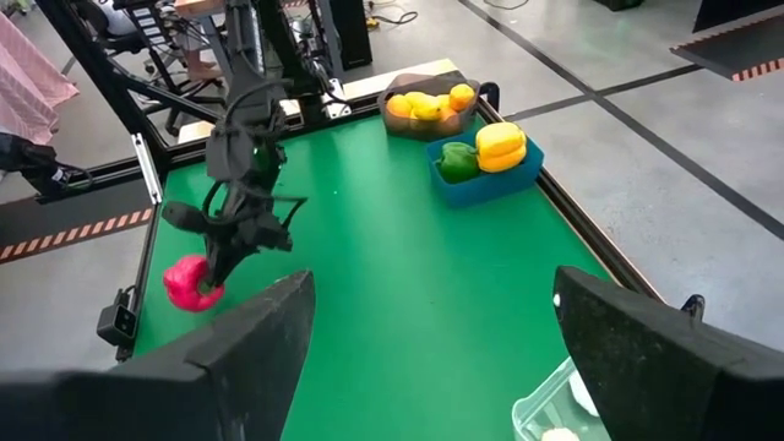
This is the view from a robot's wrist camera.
Q1. From the gripper camera's point of view, where exactly is the green pepper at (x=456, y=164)? Please answer with x, y, z in inches using the axes x right, y down, z forward.
A1. (4.2, -3.4, 25.6)

